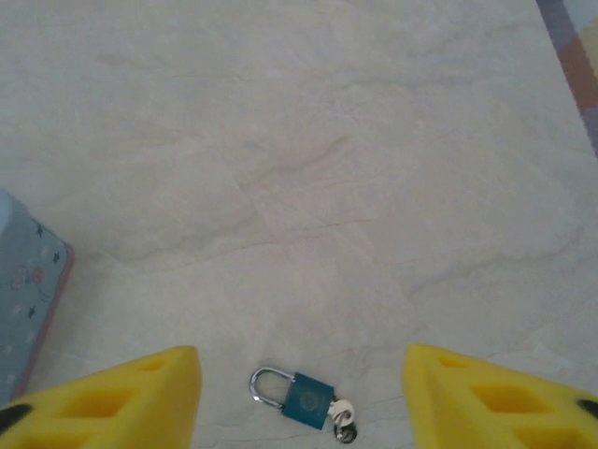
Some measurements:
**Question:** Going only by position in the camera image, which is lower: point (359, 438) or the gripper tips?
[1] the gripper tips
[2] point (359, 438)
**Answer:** 2

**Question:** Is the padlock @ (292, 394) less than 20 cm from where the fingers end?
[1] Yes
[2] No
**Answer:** 1

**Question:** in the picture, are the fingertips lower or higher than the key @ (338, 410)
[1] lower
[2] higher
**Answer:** 2

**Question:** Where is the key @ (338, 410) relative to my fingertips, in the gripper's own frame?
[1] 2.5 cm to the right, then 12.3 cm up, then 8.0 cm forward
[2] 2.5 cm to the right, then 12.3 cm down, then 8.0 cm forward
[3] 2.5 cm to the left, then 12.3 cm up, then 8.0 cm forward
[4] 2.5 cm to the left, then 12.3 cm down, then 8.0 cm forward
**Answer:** 2

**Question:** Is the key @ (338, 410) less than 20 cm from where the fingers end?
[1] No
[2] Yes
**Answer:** 2

